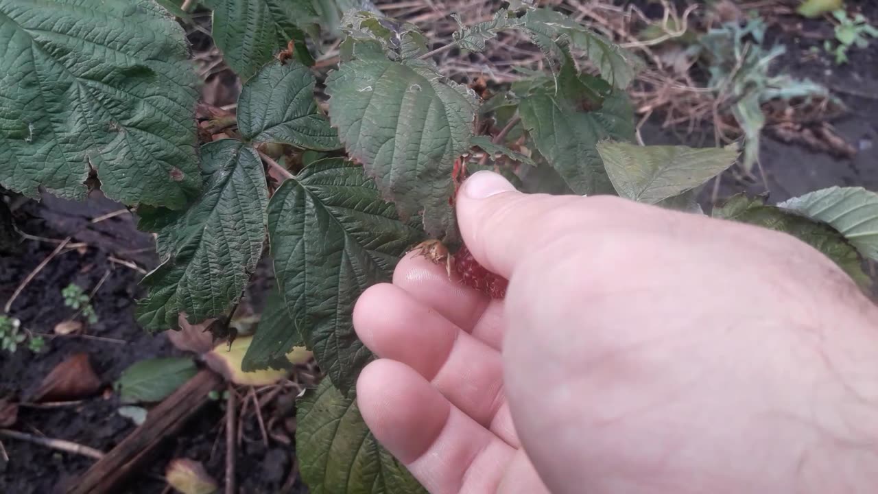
<question>Assess if the yellowing leaf located at (x=235, y=359) is at a larger distance from the camera than the green leaf located at (x=334, y=256). True or false?</question>
<answer>true</answer>
<question>The spot at pixel (x=378, y=126) is less than 400 millimetres from camera, true? True or false?</question>
<answer>true</answer>
<question>Between the spot at pixel (x=793, y=143) and the spot at pixel (x=371, y=32), which is further from where the shot was taken?</question>
<answer>the spot at pixel (x=793, y=143)</answer>
<question>Along the viewing direction, how far away is the spot at pixel (x=322, y=276)?</question>
<answer>~235 millimetres</answer>
<question>Straight-line distance, the green leaf located at (x=334, y=256) to the yellowing leaf located at (x=235, y=359)?</question>
<answer>~130 millimetres</answer>
<question>Distance, the spot at pixel (x=371, y=32) to the spot at pixel (x=793, y=143)?</question>
<answer>~368 millimetres</answer>
